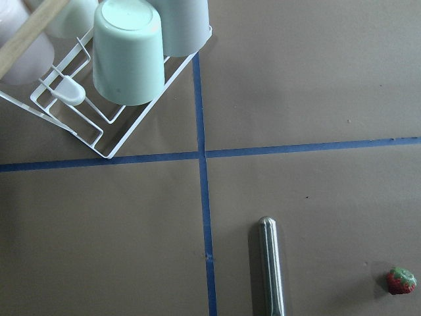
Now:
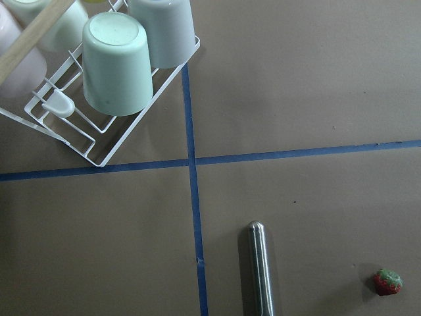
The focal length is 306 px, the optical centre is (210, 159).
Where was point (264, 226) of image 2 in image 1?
[275, 222]
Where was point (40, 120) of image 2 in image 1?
[46, 109]
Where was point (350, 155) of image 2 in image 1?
[365, 150]
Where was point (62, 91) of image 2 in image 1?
[72, 78]
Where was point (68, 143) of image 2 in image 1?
[75, 134]
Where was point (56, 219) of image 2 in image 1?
[62, 211]
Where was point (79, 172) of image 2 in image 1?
[85, 163]
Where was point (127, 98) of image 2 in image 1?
[138, 87]
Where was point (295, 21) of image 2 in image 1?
[311, 10]
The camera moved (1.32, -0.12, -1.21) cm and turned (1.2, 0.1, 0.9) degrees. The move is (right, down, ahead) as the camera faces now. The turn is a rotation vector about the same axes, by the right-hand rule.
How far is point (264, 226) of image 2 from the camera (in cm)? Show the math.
In image 1: (275, 222)
Lens distortion: small
Corrected for the turn = (275, 222) rotated by (-1.2, -0.1, -0.9) degrees = (276, 228)
Shift in x = 276 - 264 = 12 px
Pixels from centre = 276 - 210 = 66 px
Depth = (focal length * move right - pixels from centre * move ahead) / shift = (306 * 1.32 - 66 * (-1.21)) / 12 = (403.92 - (-79.86)) / 12 = 483.78 / 12 = 40.3 cm
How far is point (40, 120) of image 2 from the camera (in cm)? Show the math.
In image 1: (46, 109)
Lens distortion: small
Corrected for the turn = (46, 109) rotated by (-1.2, -0.1, -0.9) degrees = (45, 118)
Shift in x = 45 - 40 = 5 px, too small to triangulate
Estimated depth ~ 41.8 cm
